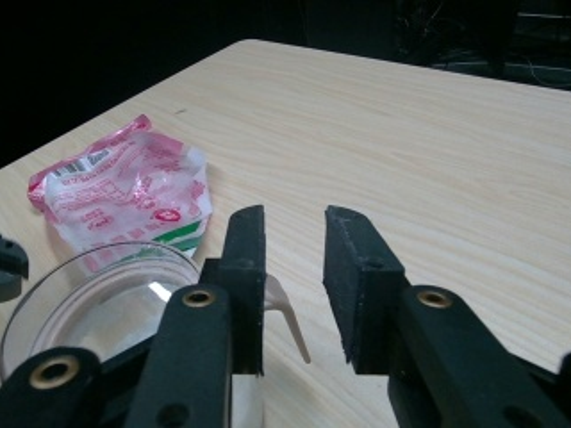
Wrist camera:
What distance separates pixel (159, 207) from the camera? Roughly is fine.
About 32 centimeters
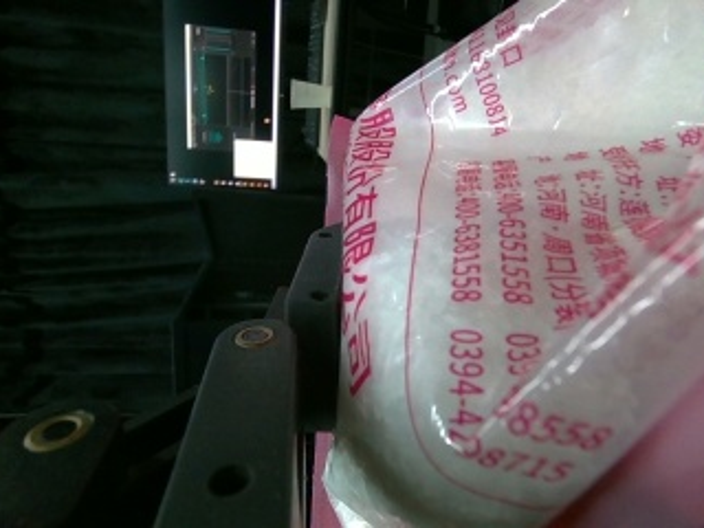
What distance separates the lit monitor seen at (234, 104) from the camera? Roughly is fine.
About 200 centimeters
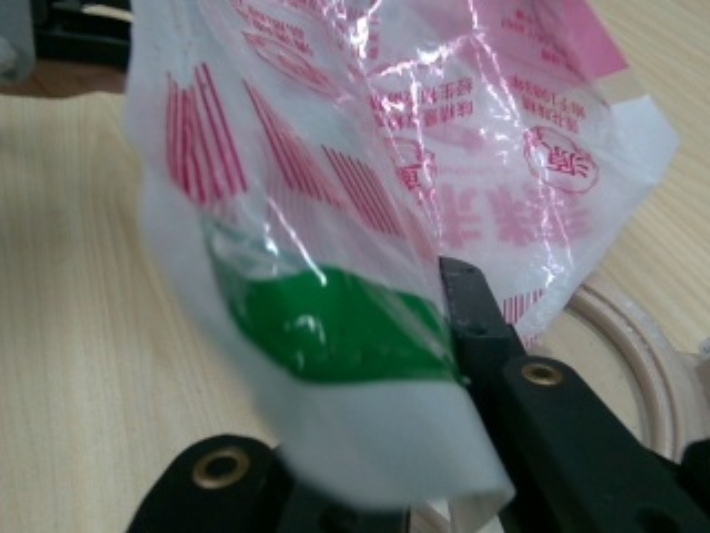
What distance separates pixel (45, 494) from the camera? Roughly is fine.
About 19 centimeters
